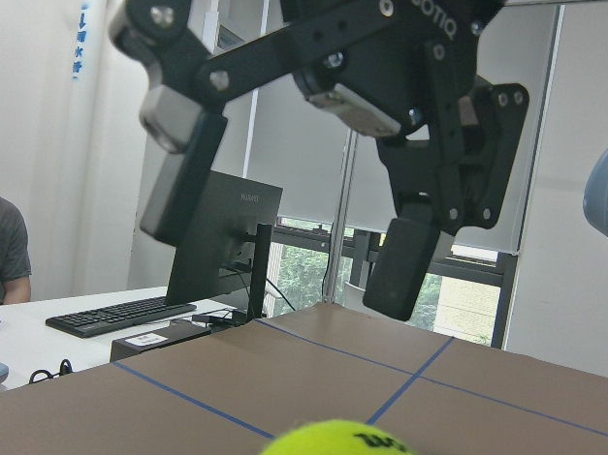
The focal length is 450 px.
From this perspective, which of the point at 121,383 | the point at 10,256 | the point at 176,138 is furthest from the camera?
the point at 10,256

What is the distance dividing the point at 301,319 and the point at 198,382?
1.580 ft

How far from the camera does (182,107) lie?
0.390 feet

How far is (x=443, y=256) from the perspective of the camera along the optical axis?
0.175 m

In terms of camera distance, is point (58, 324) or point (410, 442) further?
point (58, 324)

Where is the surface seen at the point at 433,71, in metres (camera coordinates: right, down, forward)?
(0.044, -0.053, 0.151)

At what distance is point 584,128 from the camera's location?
2.121m

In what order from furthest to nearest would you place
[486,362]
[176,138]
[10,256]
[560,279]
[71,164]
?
1. [71,164]
2. [560,279]
3. [10,256]
4. [486,362]
5. [176,138]

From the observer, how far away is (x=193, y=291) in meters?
1.061

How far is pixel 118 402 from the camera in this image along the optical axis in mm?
601

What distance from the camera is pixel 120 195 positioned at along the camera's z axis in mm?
2232

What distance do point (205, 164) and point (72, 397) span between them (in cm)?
59.8

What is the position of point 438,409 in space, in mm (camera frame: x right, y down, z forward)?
(221, 299, 738)

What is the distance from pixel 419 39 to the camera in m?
0.149

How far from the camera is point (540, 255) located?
2180 mm

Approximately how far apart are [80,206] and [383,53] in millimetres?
2503

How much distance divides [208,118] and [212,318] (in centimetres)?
111.8

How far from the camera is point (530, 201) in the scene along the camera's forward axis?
7.236ft

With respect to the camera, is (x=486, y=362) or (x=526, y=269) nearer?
(x=486, y=362)

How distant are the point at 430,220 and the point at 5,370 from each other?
0.891 metres

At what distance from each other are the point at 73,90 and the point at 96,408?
2.134 m

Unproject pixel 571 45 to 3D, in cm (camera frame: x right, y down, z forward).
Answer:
(128.4, -87.3, 215.9)

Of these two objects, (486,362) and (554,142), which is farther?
(554,142)
